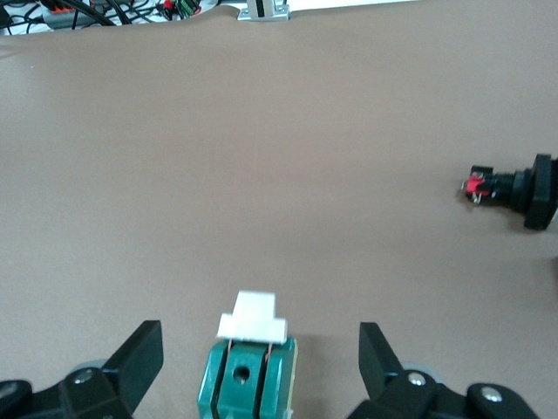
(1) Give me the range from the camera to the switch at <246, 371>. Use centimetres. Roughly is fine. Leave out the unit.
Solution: 18
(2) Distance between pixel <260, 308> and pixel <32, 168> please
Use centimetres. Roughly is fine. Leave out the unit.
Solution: 34
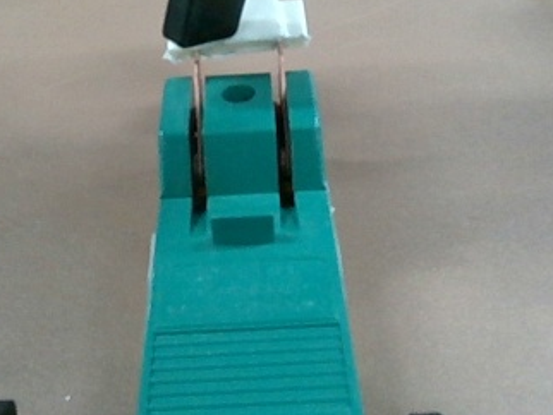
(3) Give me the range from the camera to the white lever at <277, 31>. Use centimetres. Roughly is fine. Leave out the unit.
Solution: 19
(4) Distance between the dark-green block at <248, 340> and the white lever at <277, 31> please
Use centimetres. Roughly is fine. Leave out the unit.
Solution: 10
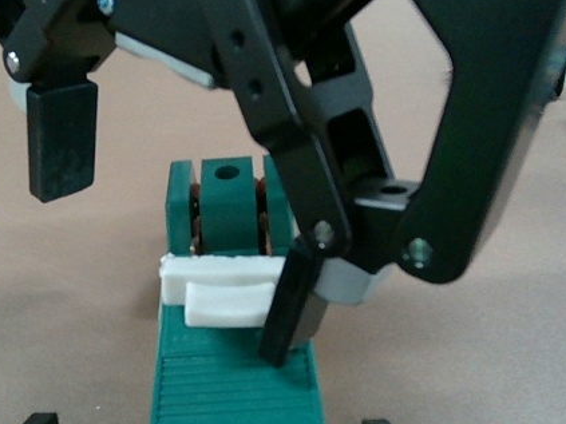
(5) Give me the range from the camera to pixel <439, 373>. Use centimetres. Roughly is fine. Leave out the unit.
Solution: 17
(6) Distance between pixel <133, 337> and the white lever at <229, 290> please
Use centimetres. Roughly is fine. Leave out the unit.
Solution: 6
